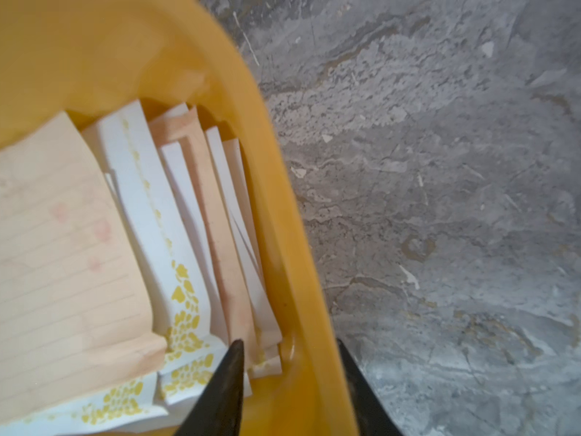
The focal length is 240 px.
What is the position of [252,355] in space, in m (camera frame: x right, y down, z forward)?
(-0.017, 0.056, 0.107)

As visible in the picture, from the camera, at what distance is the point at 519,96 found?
0.102 metres

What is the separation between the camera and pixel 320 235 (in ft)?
0.367

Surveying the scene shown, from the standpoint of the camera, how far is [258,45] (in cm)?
11.1

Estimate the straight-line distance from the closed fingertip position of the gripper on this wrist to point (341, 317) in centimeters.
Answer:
3.0

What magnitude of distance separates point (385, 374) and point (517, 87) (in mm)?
129

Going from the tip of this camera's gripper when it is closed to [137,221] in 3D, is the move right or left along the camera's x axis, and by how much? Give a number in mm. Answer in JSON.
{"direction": "left", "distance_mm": 59}

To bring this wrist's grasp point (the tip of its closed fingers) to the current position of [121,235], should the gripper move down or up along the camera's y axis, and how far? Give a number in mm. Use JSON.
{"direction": "up", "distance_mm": 43}

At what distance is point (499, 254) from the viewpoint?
10.6 centimetres

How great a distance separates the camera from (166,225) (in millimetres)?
94

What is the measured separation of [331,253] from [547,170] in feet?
0.314

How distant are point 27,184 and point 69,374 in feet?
0.250

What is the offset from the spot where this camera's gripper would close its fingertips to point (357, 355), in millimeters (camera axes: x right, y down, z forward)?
(31, 10, 19)

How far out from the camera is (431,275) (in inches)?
4.28

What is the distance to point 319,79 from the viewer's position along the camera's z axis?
0.355 ft

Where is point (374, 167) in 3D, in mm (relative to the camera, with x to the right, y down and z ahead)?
(37, -21, 108)

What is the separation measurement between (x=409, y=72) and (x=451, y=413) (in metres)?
0.143

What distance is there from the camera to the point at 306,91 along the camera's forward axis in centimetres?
10.9

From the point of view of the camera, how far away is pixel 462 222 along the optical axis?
0.348ft

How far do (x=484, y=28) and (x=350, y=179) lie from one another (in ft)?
0.262

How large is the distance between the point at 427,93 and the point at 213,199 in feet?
0.327

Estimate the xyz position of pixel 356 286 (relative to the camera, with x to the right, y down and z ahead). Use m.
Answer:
(0.030, 0.029, 0.112)
